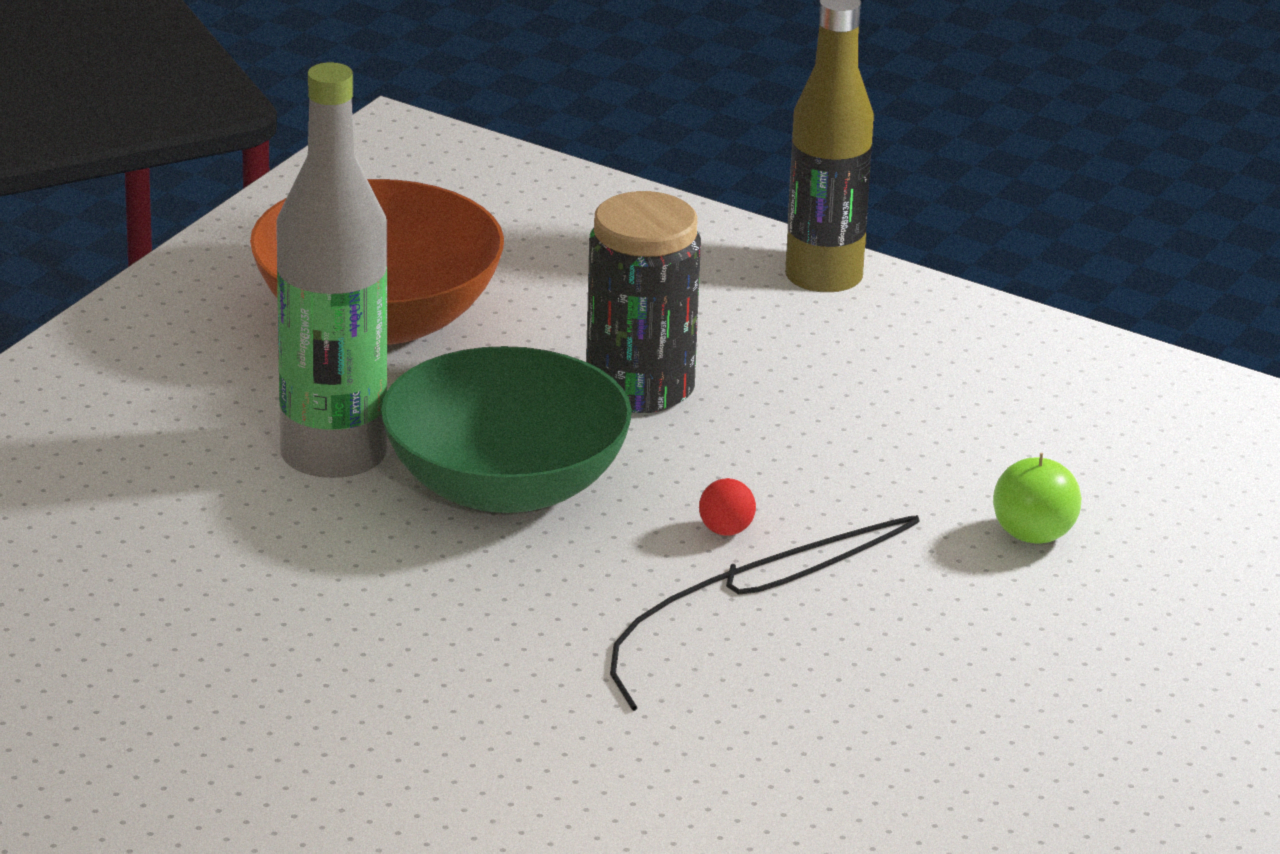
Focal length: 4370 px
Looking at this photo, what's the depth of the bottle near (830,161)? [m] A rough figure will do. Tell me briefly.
3.3 meters or so.

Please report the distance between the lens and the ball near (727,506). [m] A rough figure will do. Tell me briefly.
I'd say 3.0 meters.

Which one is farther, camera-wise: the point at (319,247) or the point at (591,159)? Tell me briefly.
The farther one is the point at (591,159).

